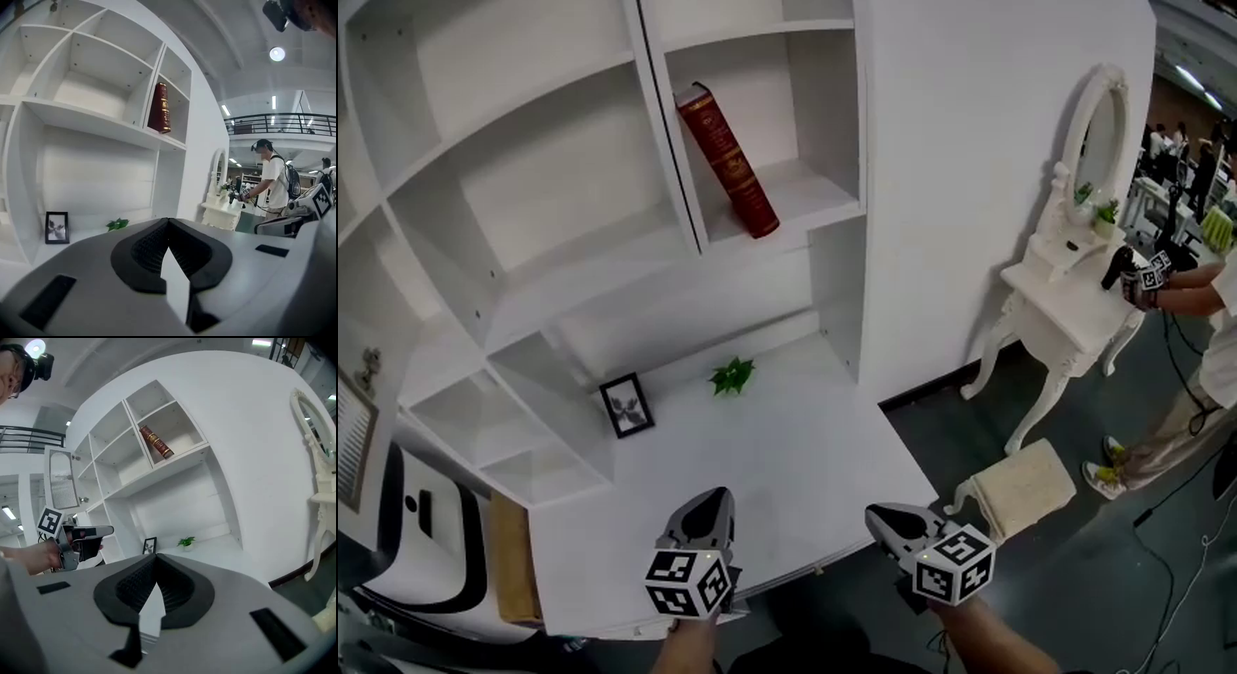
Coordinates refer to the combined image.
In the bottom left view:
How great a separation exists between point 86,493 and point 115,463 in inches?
15.31

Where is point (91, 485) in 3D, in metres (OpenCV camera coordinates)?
(-0.740, -0.202, 0.782)

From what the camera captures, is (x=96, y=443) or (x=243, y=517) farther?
(x=96, y=443)

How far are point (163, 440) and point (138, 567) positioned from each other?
806mm

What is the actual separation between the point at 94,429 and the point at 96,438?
0.293 ft

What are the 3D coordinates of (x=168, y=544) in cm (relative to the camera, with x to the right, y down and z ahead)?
(0.6, 30.6, 76.3)

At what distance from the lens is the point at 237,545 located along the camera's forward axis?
1.533 ft

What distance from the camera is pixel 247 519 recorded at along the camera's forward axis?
467 mm

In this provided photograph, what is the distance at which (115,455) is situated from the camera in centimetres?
65.2

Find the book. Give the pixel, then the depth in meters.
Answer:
(156, 442), 0.416 meters

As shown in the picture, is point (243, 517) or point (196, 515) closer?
point (243, 517)

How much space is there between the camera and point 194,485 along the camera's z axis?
2.239ft

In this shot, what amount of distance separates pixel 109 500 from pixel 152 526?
40.3 cm

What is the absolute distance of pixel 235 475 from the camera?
1.508 feet

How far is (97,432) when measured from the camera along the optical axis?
0.62m

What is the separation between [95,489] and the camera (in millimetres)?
818

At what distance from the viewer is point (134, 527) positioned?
79.1 centimetres

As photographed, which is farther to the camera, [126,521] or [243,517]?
[126,521]
